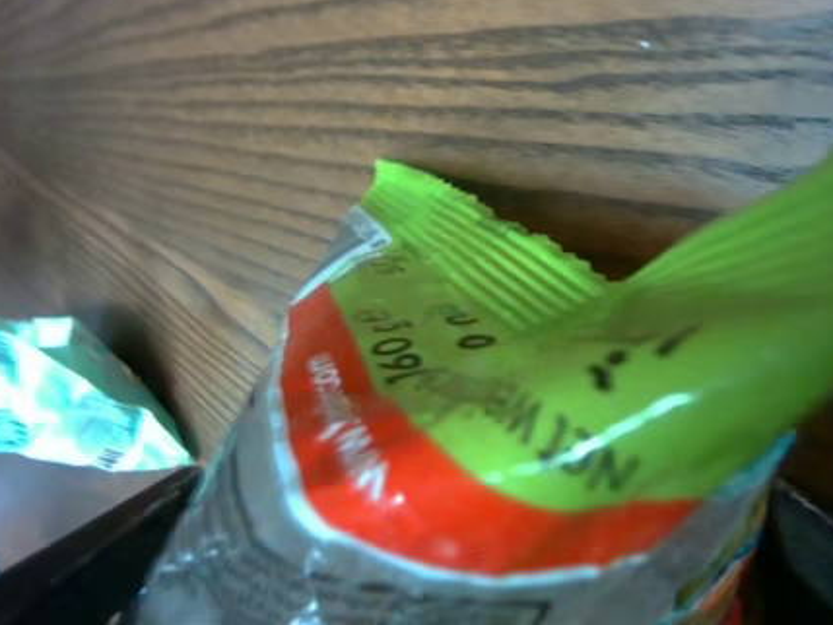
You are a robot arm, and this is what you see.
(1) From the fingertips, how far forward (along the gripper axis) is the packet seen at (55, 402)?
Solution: 4.6in.
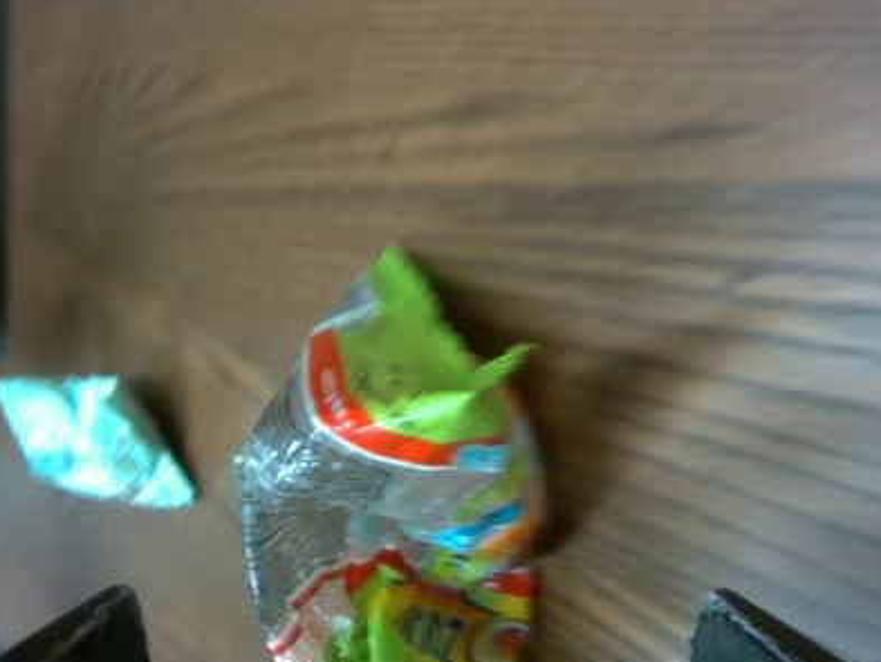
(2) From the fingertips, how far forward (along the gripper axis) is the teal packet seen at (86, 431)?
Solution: 9.2in.
